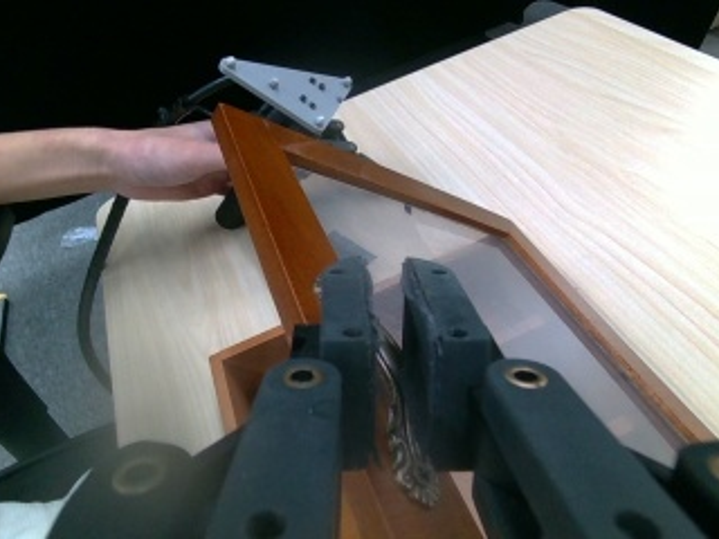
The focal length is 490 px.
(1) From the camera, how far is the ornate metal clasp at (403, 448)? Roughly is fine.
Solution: It's about 0.10 meters away.
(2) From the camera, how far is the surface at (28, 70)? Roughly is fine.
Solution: It's about 0.73 meters away.
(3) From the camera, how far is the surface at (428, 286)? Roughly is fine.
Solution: It's about 0.10 meters away.
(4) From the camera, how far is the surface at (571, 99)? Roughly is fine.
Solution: It's about 0.47 meters away.
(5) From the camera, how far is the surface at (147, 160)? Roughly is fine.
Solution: It's about 0.33 meters away.
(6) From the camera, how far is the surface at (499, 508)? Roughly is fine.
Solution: It's about 0.07 meters away.
